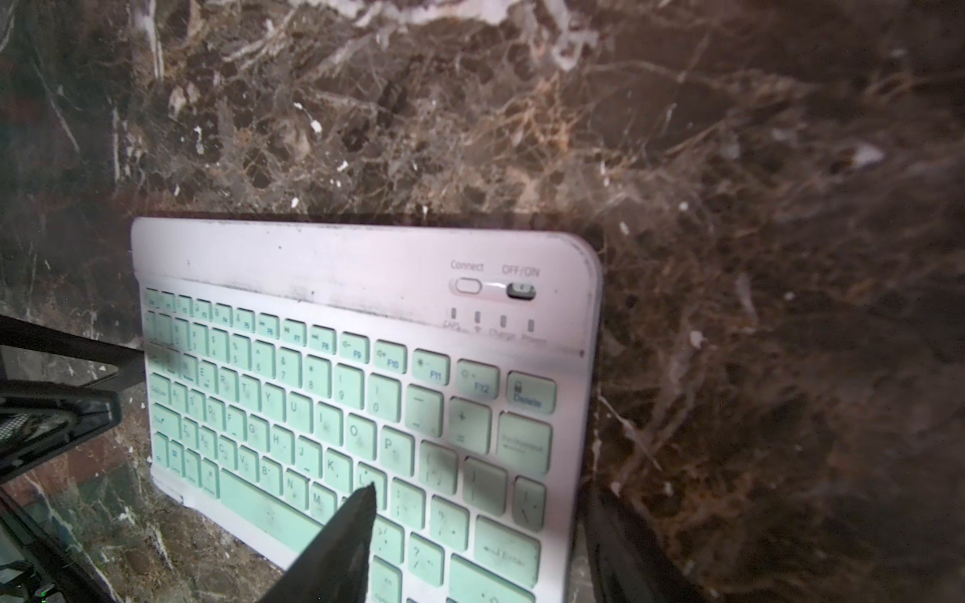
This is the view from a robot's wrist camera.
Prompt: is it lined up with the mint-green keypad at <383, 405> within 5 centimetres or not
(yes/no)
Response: Yes

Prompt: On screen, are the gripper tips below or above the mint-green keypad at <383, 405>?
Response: Below

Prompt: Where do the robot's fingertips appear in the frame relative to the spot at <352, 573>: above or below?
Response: Above

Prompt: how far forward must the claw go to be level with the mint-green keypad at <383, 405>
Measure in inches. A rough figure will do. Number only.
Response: 1

